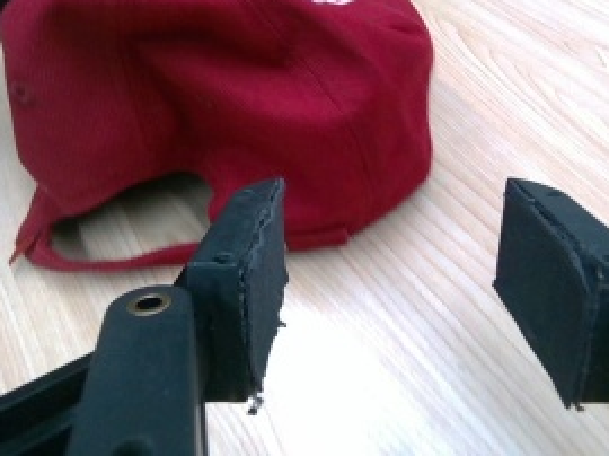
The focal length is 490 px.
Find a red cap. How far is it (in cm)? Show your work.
Pixel: (233, 75)
Edge pixels: (14, 120), (424, 102)
Apparent size = sqrt((424 - 14)**2 + (120 - 102)**2) = 410 px
Actual size ~ 16.6 cm
Depth = focal length * actual size / apparent size = 490 * 16.6 / 410 = 19.8 cm
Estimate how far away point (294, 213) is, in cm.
20.7
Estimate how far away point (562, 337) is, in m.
0.08
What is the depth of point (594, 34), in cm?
34.1
